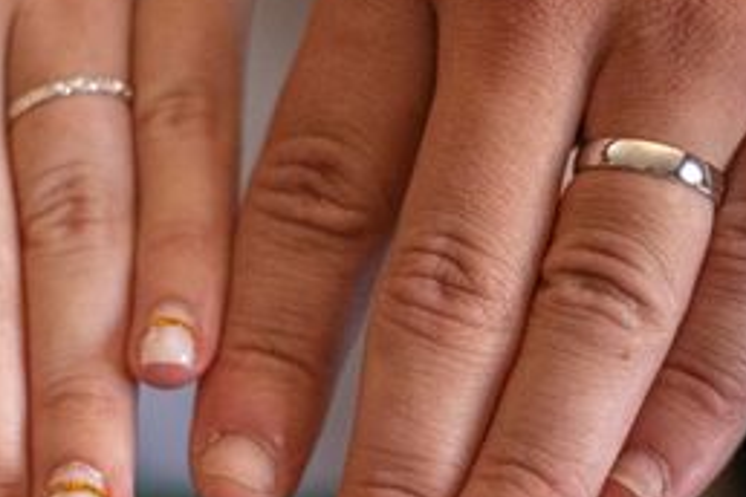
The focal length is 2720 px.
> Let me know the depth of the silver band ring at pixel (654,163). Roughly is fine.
Around 39 cm
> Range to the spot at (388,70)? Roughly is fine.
Around 40 cm
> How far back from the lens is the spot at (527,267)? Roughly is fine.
Around 39 cm
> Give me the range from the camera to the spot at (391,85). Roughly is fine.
Around 40 cm
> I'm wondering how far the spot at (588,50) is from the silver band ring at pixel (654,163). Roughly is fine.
Around 2 cm
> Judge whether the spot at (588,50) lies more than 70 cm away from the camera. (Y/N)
N
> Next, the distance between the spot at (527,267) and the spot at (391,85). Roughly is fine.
Around 4 cm
